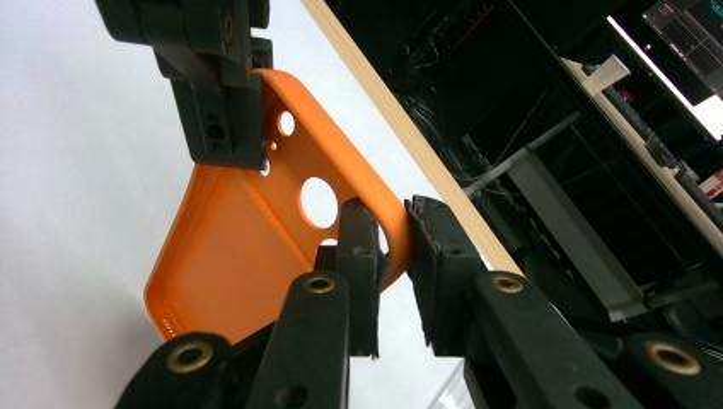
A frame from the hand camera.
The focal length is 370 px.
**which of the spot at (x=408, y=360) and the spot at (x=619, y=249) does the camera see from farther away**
The spot at (x=619, y=249) is farther.

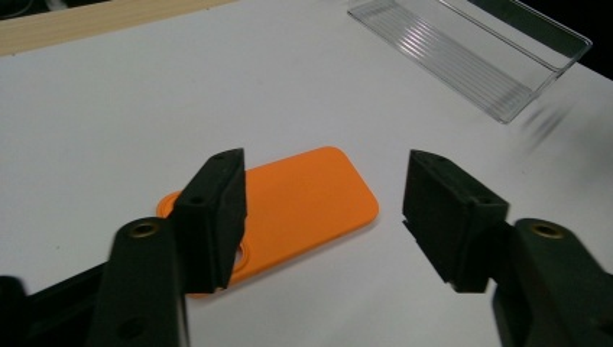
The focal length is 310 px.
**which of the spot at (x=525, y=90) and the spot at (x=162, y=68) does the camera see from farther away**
The spot at (x=525, y=90) is farther.

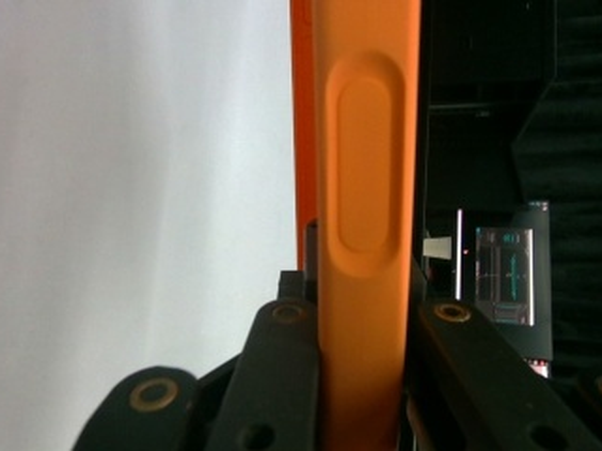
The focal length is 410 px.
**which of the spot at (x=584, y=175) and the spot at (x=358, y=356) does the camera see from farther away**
The spot at (x=584, y=175) is farther.

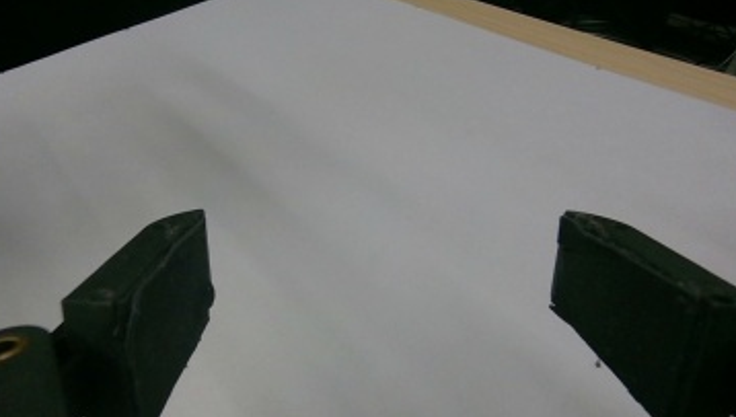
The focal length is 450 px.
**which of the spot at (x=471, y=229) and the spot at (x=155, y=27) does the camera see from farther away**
The spot at (x=155, y=27) is farther.

